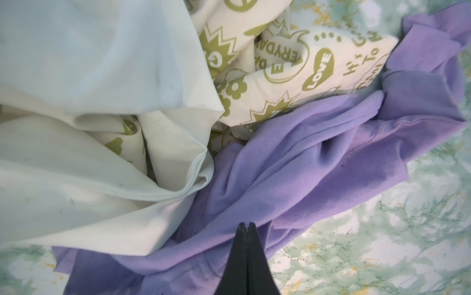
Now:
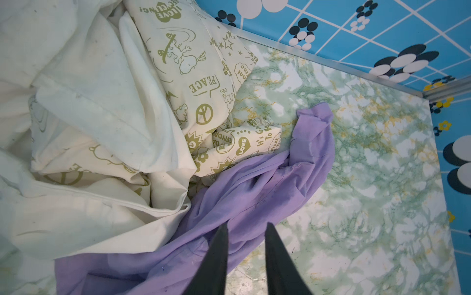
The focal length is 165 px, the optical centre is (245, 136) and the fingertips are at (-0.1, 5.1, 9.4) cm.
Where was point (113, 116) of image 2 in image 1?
out of view
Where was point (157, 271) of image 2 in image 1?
[152, 291]
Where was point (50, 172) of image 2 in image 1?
out of view
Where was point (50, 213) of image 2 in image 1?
out of view
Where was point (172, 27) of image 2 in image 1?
out of view
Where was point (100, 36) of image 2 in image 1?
out of view
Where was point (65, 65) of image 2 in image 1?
out of view
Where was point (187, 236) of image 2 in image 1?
[204, 242]
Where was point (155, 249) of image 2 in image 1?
[149, 251]
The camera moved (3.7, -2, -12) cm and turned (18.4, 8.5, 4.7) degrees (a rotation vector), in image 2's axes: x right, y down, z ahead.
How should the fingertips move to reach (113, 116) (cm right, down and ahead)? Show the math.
Same point in image 1: out of view, so can't triangulate
Depth ≈ 16.1 cm
Right of the camera ≈ -13.0 cm
Down from the camera ≈ -1.8 cm
Offset = (right, down, depth) − fingertips = (-13.0, -1.8, 16.1) − (-0.1, 5.1, 9.4) = (-12.9, -6.9, 6.7) cm
Between the fingers? no
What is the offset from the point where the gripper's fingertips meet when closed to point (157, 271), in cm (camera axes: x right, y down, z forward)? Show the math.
Same point in image 1: (152, 291)
Lens distortion: small
Without the rotation = (152, 291) rotated by (-18.4, -8.5, -4.7) degrees = (71, 502)
Disparity in y = 502 − 271 = 231 px
Pixels from centre = 502 − 136 = 366 px
Depth = (focal length × move down − pixels from centre × move ahead) / disparity = (165 × (-2) − 366 × (-12)) / 231 = (-330 − (-4392)) / 231 = 4062 / 231 = 17.6 cm
Right of the camera ≈ -9.5 cm
Down from the camera ≈ 13.4 cm
Offset = (right, down, depth) − fingertips = (-9.5, 13.4, 17.6) − (-0.1, 5.1, 9.4) = (-9.4, 8.3, 8.2) cm
Between the fingers? no
